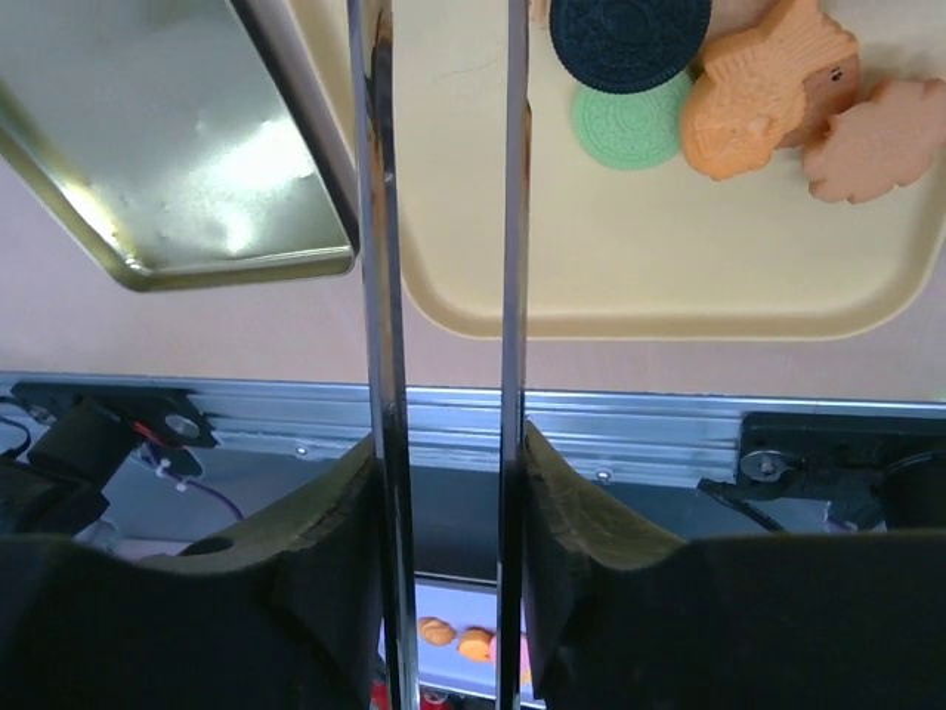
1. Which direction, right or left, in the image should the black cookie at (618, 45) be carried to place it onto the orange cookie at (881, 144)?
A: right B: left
A: right
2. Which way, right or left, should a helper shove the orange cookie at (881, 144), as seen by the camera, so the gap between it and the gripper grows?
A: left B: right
B: right
